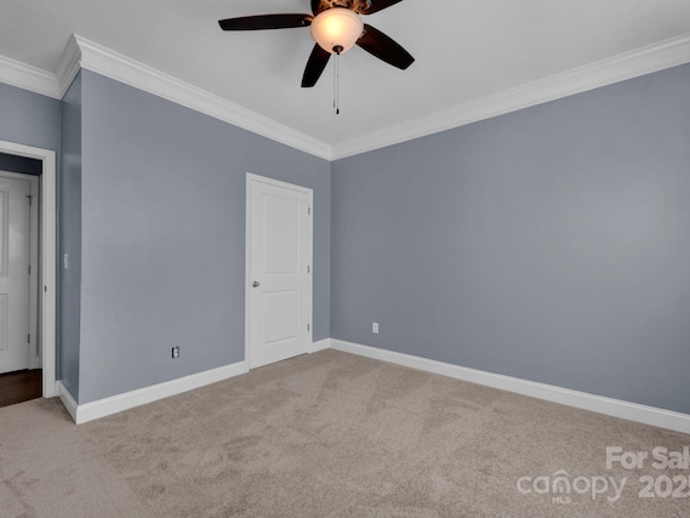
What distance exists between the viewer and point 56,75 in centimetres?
284

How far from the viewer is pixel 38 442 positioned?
2217mm

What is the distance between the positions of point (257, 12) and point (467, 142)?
2236mm

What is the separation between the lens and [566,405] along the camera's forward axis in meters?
2.83

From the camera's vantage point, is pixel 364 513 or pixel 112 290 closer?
pixel 364 513

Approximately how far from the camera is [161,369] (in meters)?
2.94

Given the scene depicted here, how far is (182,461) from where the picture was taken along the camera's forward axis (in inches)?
79.4

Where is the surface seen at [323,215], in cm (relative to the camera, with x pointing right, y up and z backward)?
(-30, 59, -460)

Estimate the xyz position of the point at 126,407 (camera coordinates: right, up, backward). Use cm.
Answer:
(-174, -118, -270)

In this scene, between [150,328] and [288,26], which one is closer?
[288,26]

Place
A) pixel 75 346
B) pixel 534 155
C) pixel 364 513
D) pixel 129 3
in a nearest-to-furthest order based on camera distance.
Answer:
pixel 364 513 < pixel 129 3 < pixel 75 346 < pixel 534 155

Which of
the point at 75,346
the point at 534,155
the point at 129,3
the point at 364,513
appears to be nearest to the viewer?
the point at 364,513

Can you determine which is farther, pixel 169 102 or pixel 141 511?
pixel 169 102

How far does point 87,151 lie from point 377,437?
2.97 m

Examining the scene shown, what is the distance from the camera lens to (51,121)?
2899 millimetres

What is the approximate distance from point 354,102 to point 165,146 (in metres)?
1.82

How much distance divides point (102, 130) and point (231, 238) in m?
1.37

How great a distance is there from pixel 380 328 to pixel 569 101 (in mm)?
2898

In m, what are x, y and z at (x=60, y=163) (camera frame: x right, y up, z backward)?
(-2.48, 0.83, -2.95)

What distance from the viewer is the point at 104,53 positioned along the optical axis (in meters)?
2.56

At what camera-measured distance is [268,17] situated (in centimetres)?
182

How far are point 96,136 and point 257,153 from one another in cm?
152

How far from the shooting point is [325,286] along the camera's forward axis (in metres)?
4.64
